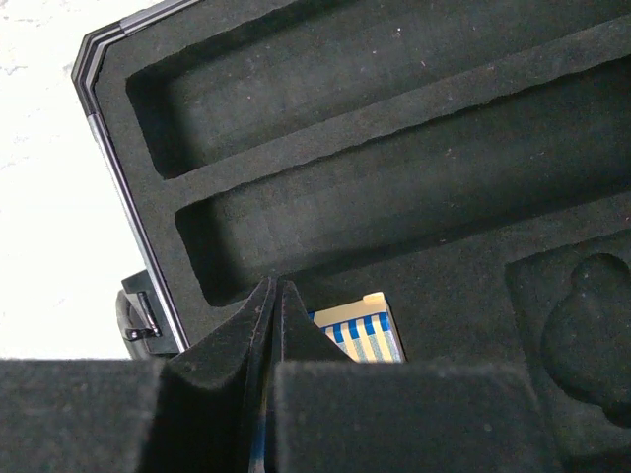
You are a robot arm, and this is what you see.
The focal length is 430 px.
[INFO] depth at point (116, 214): 21.8 cm
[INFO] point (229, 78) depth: 16.7 cm
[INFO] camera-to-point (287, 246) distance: 17.7 cm
